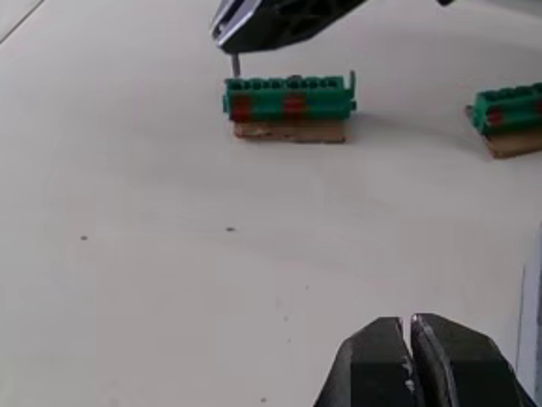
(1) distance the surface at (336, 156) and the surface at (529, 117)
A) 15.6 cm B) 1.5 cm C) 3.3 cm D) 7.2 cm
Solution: D
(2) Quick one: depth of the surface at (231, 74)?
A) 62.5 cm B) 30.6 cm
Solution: B
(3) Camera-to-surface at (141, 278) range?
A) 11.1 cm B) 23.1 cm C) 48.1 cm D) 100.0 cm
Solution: B
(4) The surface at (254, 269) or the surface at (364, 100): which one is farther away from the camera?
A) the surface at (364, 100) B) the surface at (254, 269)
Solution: A
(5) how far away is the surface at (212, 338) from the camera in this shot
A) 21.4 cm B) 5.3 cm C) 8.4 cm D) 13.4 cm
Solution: A
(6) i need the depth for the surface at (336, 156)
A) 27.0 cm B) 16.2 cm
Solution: A
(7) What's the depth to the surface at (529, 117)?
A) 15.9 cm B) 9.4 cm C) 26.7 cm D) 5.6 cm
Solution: C
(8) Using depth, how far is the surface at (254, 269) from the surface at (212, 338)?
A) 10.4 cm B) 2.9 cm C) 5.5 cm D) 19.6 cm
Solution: B
